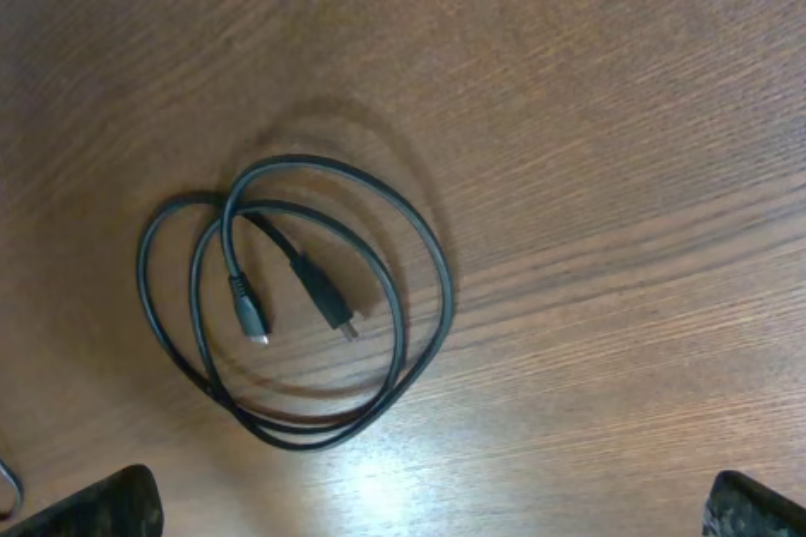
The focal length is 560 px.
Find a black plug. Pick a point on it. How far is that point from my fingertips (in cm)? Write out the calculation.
Where the fingertips would meet: at (430, 509), depth ~ 9.5 cm
Black plug: at (324, 293), depth ~ 28.6 cm
Forward = object depth - fingertip depth = 28.6 - 9.5 = 19.1 cm
Right of the fingertips ~ -5.5 cm
Down from the fingertips ~ -4.1 cm
Straight-line distance = sqrt(forward**2 + right**2 + down**2) = sqrt(19.1**2 + (-5.5)**2 + (-4.1)**2) = 20.3 cm
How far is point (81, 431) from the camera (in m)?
0.442
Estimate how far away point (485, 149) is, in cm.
23.7
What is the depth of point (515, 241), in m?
0.251
